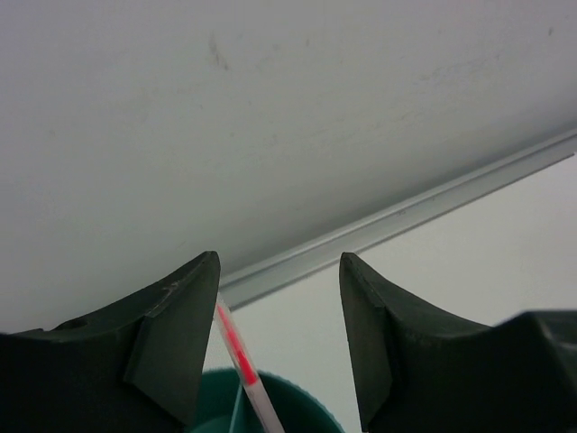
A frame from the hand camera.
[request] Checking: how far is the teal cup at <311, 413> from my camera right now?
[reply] That's 7.1 in.
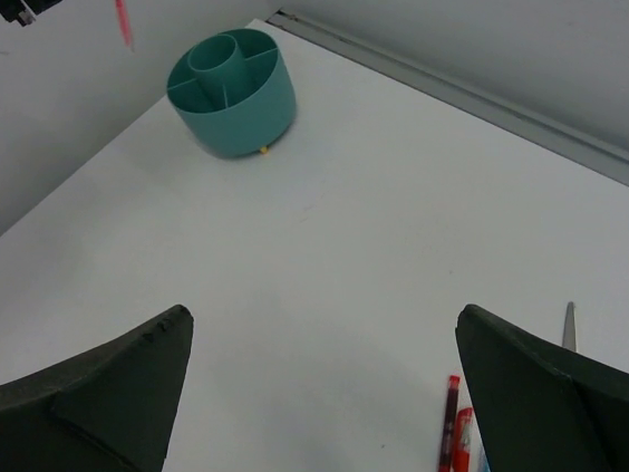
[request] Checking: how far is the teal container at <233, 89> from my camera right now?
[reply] That's 20.9 in.
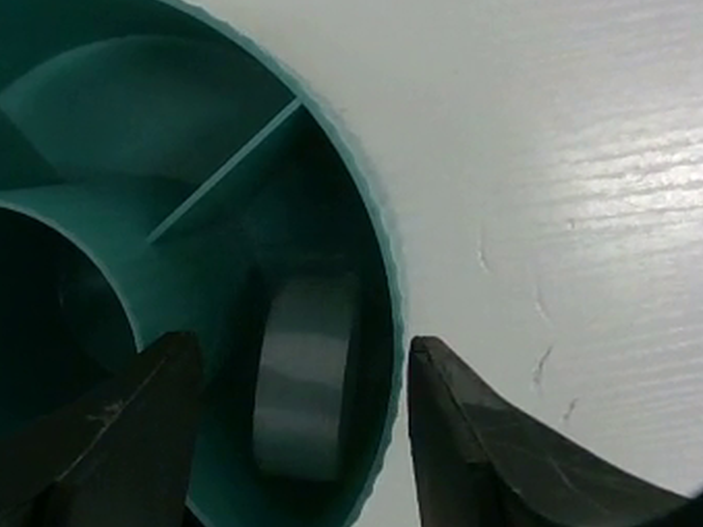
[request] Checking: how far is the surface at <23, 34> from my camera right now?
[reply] That's 7.7 in.
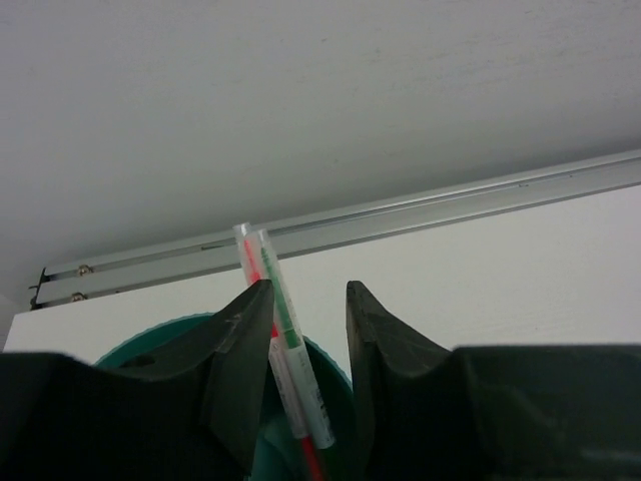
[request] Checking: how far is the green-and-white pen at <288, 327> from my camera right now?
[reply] That's 6.4 in.
